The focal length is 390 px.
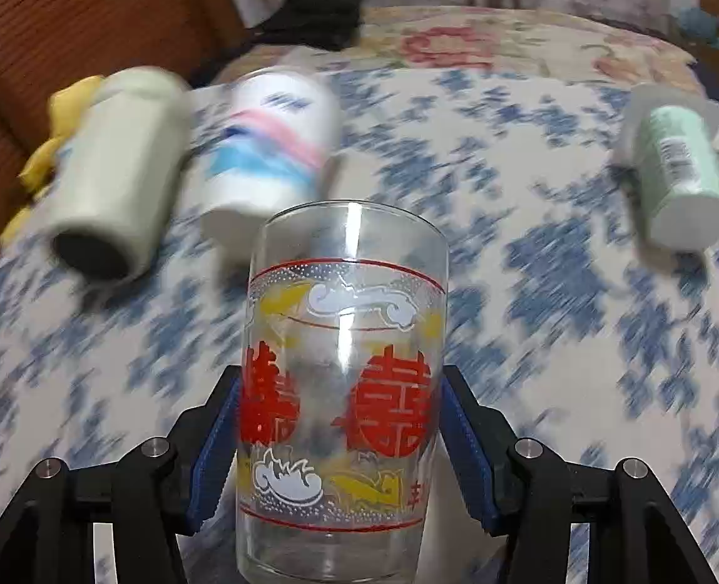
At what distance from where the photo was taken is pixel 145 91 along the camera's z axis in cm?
19.6

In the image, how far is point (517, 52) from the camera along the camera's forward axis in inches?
29.41

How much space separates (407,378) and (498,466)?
0.100 feet

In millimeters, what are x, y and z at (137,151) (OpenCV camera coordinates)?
(-126, -79, 182)

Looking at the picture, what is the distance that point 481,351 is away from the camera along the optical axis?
14.4 cm

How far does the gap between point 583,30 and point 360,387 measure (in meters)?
1.22

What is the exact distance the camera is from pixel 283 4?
3.111ft

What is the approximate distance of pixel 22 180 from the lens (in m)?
0.45

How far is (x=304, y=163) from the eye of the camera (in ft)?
0.54

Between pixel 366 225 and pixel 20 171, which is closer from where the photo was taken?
pixel 366 225

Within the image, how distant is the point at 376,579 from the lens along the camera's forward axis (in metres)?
0.07

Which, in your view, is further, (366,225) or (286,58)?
(286,58)

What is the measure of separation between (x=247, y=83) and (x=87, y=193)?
101 mm

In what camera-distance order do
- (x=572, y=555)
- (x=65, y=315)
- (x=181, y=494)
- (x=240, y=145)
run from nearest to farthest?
(x=181, y=494), (x=572, y=555), (x=240, y=145), (x=65, y=315)

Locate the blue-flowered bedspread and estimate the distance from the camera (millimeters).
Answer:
(601, 327), 136 millimeters

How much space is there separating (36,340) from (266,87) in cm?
22.9

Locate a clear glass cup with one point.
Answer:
(341, 402)

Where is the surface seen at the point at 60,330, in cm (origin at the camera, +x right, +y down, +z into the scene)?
(-19.7, 2.9, 19.8)

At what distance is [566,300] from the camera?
0.15m
